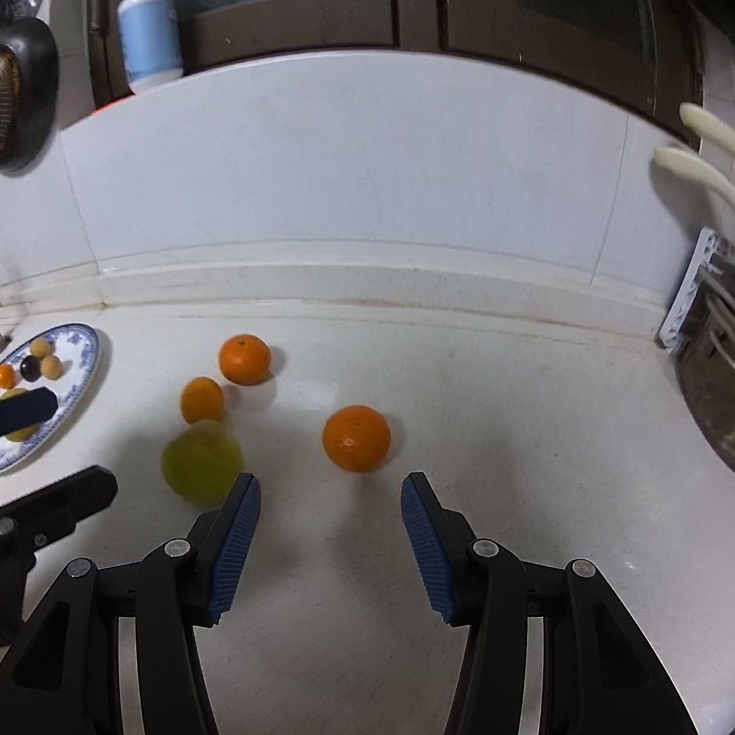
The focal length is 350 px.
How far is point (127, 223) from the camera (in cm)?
31.8
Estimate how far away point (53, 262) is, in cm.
36.2
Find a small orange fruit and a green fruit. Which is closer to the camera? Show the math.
Small orange fruit: pixel (355, 432), depth ≈ 19.5 cm
Green fruit: pixel (203, 461), depth ≈ 17.5 cm
Comparison: 17.5 < 19.5
Closer: green fruit
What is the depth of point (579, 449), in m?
0.210
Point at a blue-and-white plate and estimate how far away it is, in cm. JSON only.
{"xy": [76, 347], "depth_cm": 31.5}
